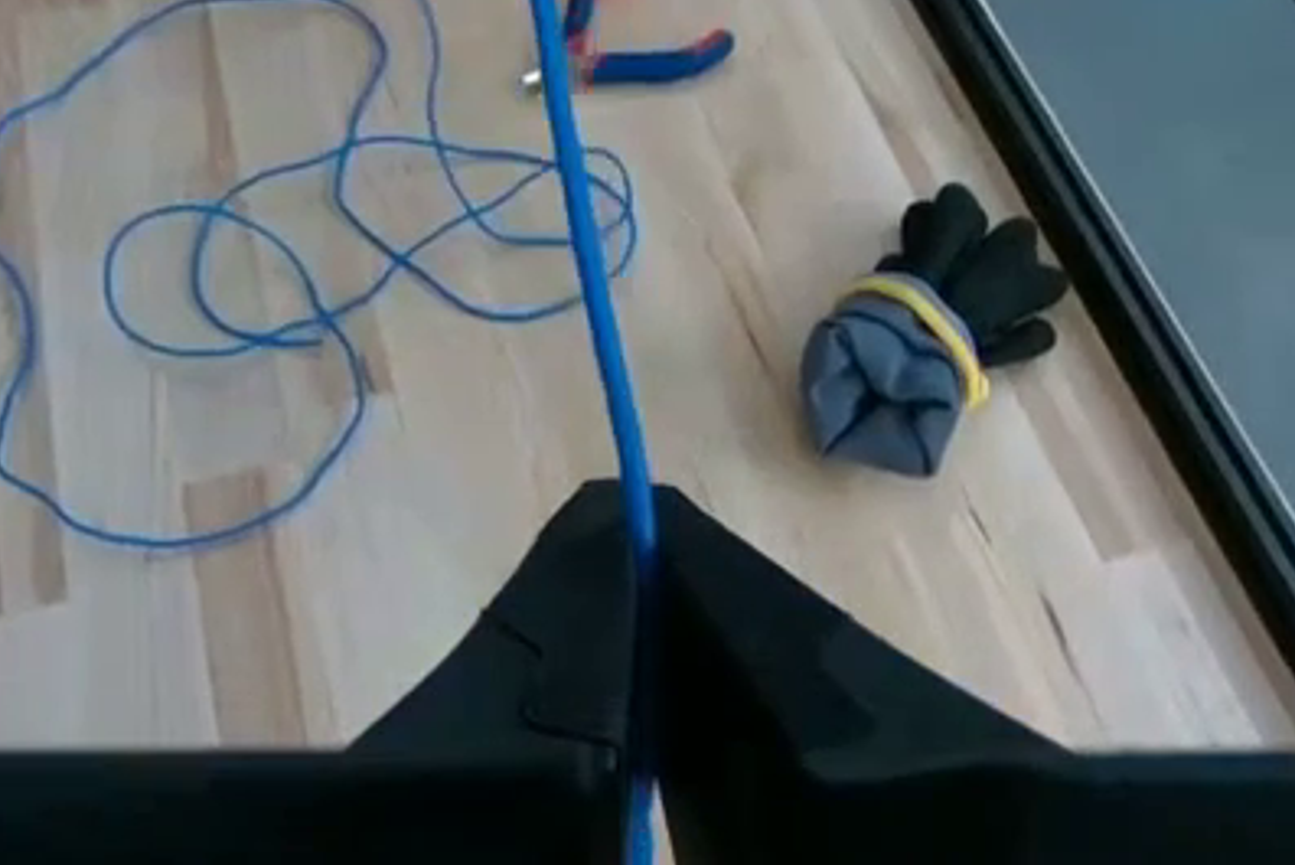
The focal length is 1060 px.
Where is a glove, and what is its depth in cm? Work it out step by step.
Location: (931, 324)
Endpoints: (865, 278), (986, 393)
Apparent size = √((986 - 865)² + (393 - 278)²) = 167 px
Physical size ≈ 6.6 cm
Depth = focal length · physical size / apparent size = 1060 · 6.6 / 167 = 41.9 cm
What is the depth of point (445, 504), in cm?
40.7
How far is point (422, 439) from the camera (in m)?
0.42
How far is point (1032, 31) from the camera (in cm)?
170.9
